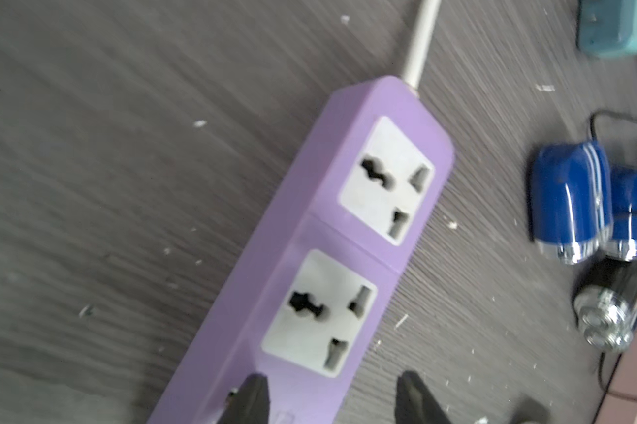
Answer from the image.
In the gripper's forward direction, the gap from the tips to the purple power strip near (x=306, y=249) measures 0.9 inches.
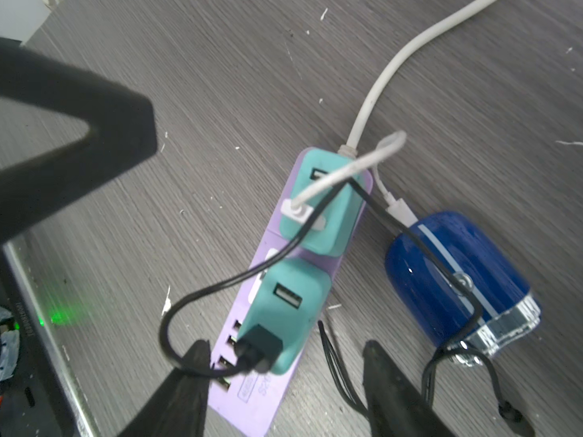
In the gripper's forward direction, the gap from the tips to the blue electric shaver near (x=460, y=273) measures 1.6 inches.
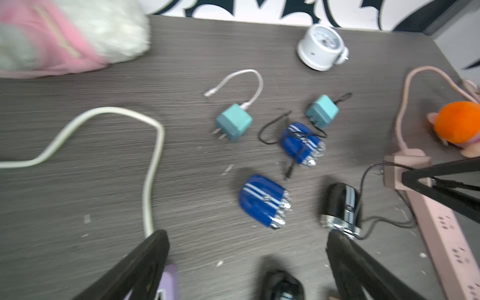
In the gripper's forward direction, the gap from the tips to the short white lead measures 11.3 inches.
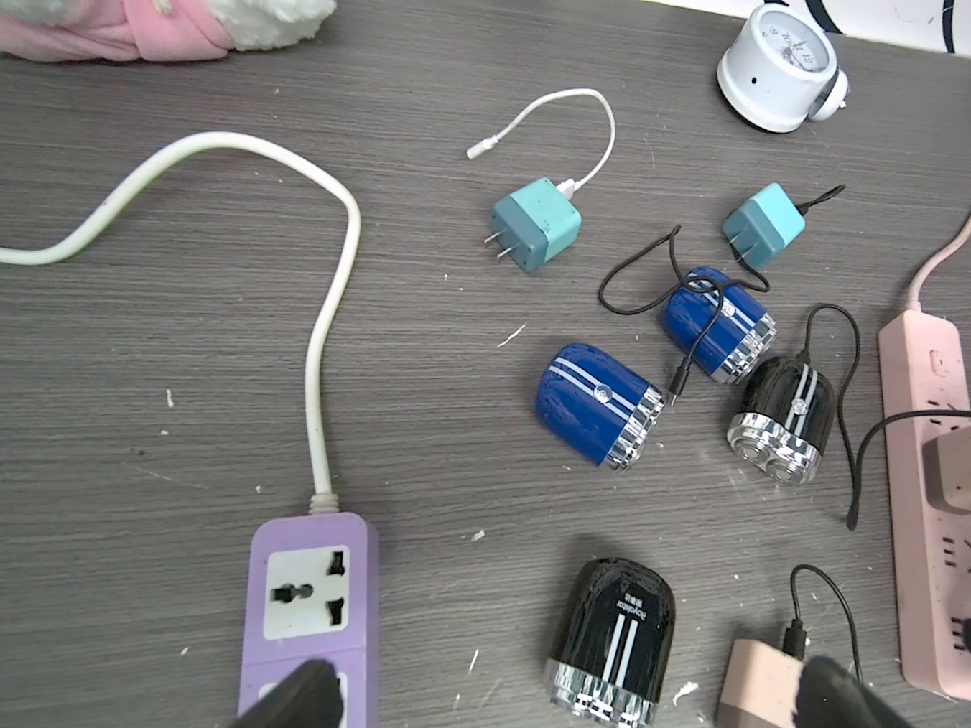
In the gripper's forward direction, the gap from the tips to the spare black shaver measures 3.8 inches.
